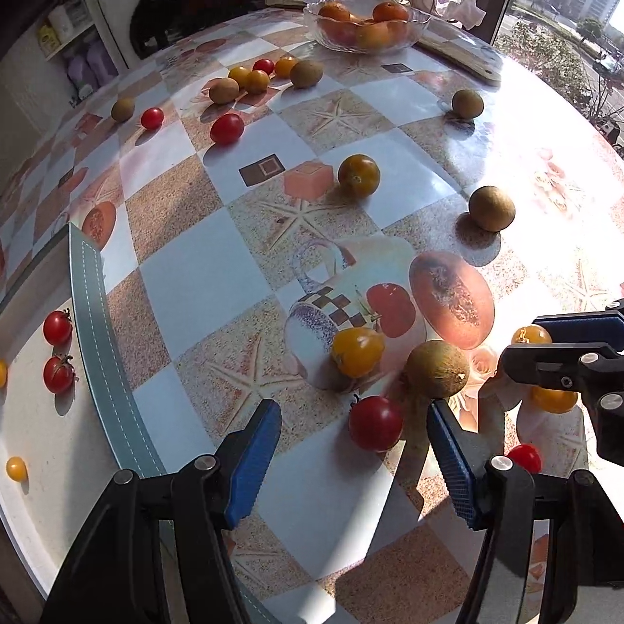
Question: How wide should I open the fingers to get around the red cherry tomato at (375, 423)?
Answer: 2.2 cm

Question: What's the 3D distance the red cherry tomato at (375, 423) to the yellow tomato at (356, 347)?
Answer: 3.1 cm

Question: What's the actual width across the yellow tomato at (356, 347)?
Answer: 2.1 cm

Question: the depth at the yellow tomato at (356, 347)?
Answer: 11.7 cm

